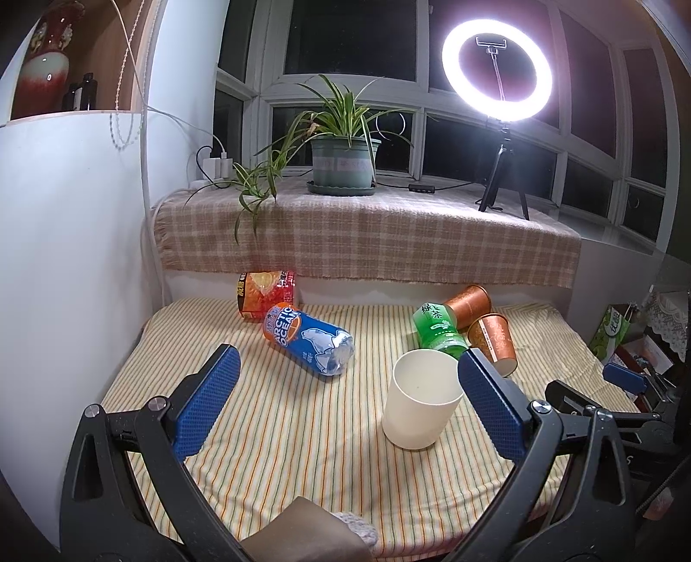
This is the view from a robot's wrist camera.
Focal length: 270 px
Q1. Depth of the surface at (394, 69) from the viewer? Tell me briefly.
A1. From the lens, the surface at (394, 69) is about 96.6 cm away.

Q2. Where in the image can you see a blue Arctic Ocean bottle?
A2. (309, 341)

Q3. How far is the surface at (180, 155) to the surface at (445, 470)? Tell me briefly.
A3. From the surface at (180, 155) to the surface at (445, 470) it is 77.4 cm.

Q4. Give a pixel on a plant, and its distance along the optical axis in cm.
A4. (343, 156), 49.0 cm

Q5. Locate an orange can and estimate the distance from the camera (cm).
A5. (265, 294), 42.1 cm

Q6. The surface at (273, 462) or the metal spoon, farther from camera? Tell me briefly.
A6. I don't see any metal spoon in this image.

